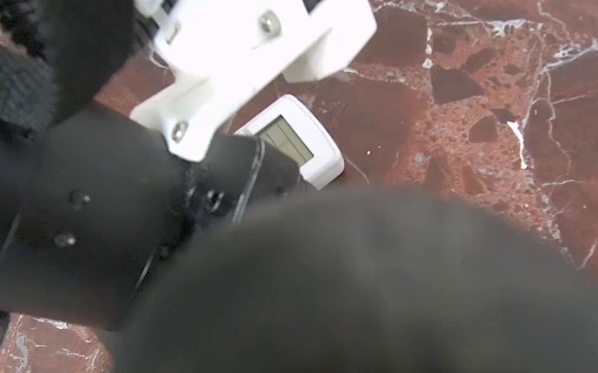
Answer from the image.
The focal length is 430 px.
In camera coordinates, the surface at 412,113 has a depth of 244 mm.
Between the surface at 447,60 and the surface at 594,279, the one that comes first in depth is the surface at 594,279.
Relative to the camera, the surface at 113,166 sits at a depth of 106 mm.
